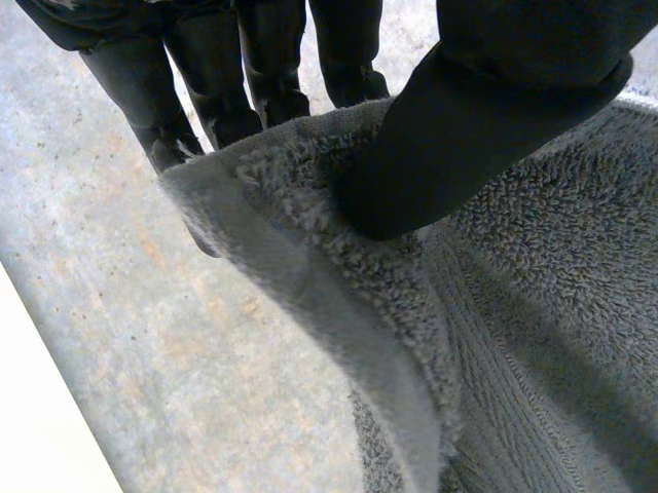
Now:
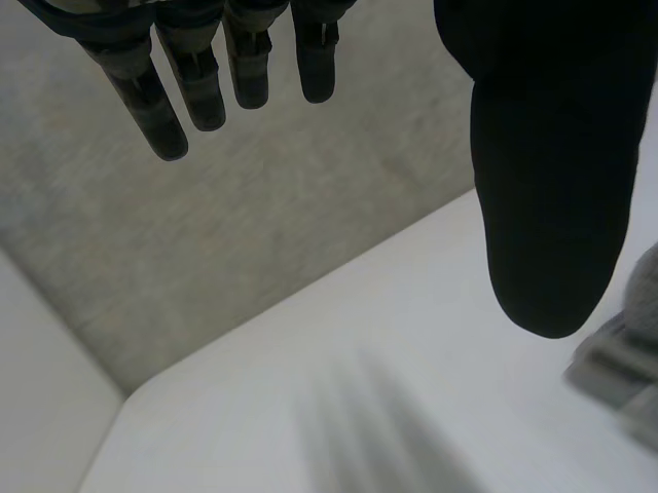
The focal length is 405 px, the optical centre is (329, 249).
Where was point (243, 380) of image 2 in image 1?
out of view
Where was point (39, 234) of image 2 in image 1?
[147, 457]
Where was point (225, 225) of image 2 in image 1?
[316, 439]
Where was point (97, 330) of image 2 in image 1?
out of view
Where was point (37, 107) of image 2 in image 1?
[161, 341]
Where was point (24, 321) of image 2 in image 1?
out of view
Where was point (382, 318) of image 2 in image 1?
out of view
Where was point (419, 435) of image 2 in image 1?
out of view
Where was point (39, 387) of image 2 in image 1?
out of view
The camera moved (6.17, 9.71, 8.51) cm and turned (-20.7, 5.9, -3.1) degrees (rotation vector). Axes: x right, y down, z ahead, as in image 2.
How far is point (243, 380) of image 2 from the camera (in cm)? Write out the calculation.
Same point in image 1: out of view, so can't triangulate
Estimated depth ≈ 53.2 cm
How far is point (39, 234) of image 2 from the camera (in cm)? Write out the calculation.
Same point in image 1: (147, 457)
Lens distortion: small
With the camera's turn undone = (147, 457) rotated by (20.7, -5.9, 3.1) degrees = (110, 291)
Disparity in x = 110 − 39 = 71 px
Pixels from centre = 110 − 329 = -219 px
Depth = (focal length × move right − pixels from centre × move ahead) ÷ disparity = (405 × 6.17 − (-219) × 8.51) ÷ 71 = (2498.85 − (-1863.69)) ÷ 71 = 4362.54 ÷ 71 = 61.4 cm
